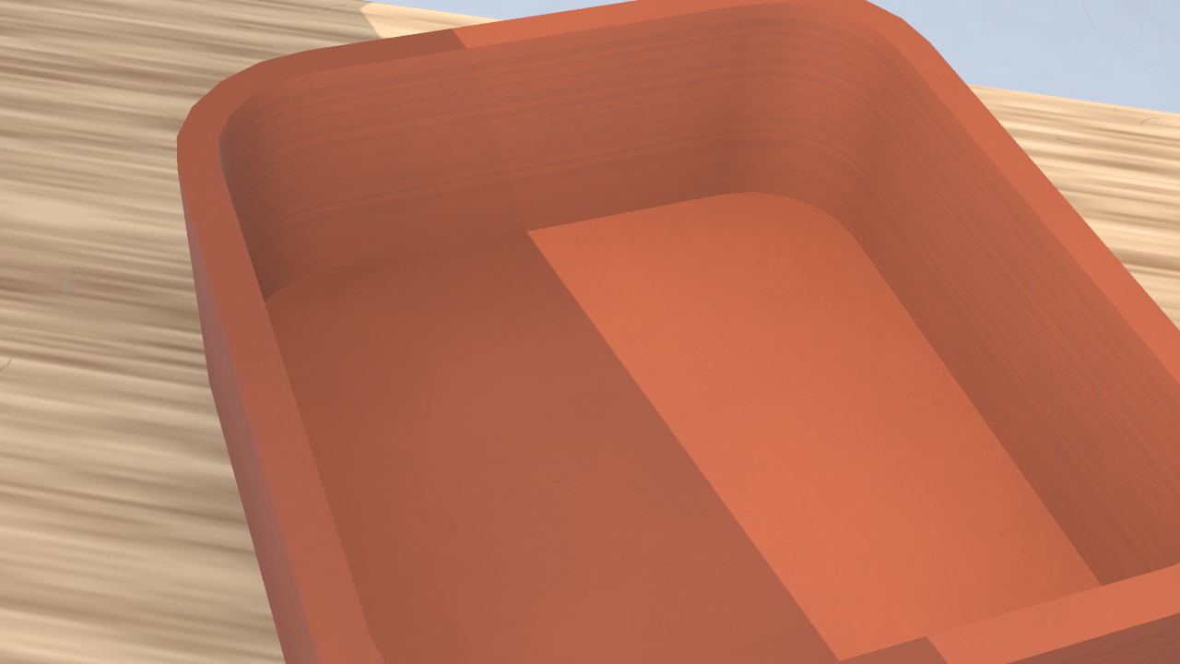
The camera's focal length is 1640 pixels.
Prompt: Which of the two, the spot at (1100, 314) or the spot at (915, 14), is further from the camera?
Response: The spot at (915, 14) is deeper.

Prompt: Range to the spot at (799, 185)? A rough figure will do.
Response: Roughly 309 mm from the viewpoint.

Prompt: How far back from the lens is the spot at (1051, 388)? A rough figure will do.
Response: Estimated at 251 mm.

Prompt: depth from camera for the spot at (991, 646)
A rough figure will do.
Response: 188 mm.

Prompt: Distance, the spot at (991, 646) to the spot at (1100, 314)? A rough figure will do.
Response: That's roughly 67 mm.

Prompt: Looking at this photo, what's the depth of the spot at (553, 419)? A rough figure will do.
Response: Depth: 267 mm.

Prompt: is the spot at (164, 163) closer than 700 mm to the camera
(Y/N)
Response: Y

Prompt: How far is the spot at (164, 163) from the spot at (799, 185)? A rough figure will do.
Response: Estimated: 121 mm.

